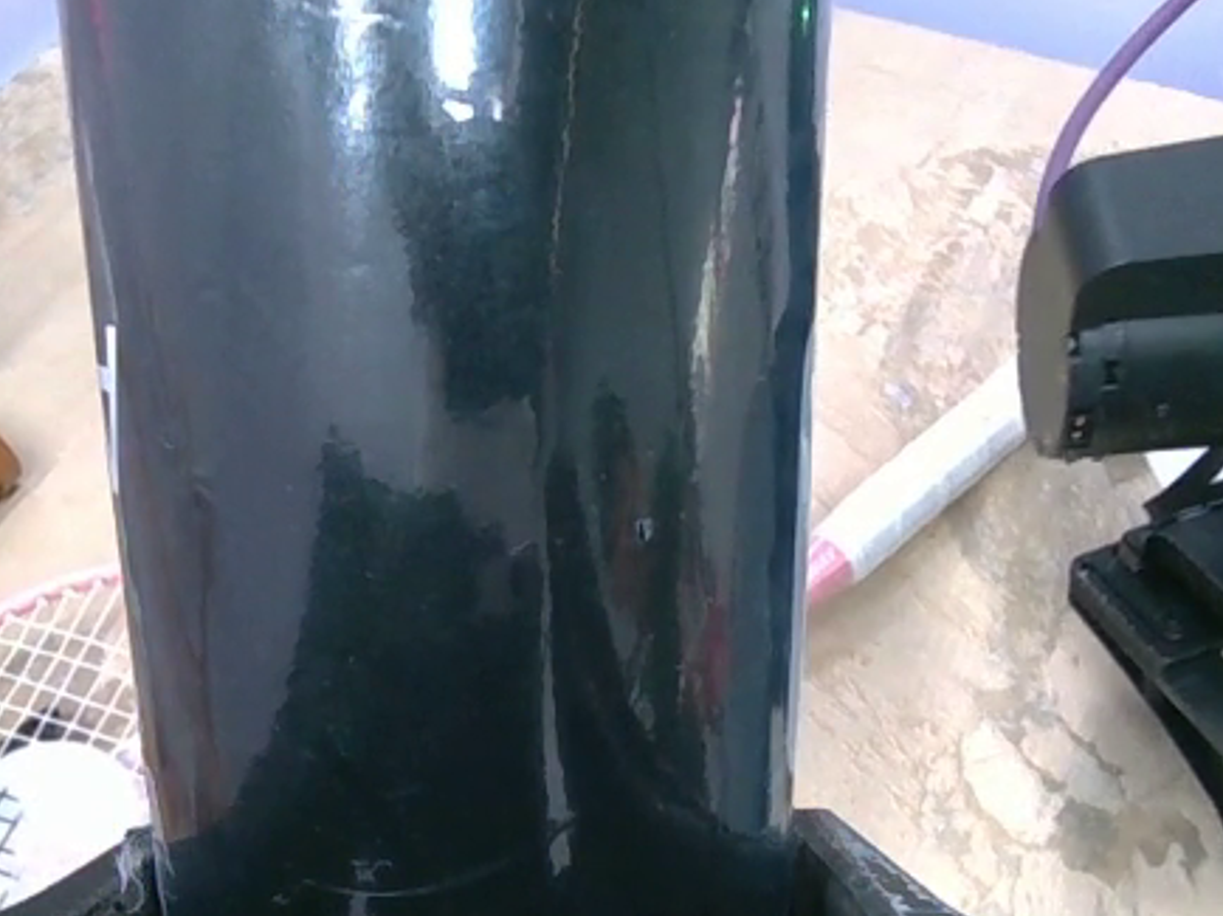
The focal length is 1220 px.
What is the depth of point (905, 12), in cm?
65.0
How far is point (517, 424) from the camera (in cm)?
8.8
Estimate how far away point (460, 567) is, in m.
0.09
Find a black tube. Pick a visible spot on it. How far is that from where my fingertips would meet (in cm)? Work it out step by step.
Where the fingertips would meet: pixel (518, 837), depth ≈ 14.8 cm
Black tube: pixel (452, 156), depth ≈ 8.2 cm
Ahead = object depth - fingertip depth = 8.2 - 14.8 = -6.6 cm
Right of the fingertips ≈ -0.1 cm
Down from the fingertips ≈ -5.7 cm
Total distance = √(ahead² + right² + down²) = √((-6.6)² + (-0.1)² + (-5.7)²) = 8.7 cm
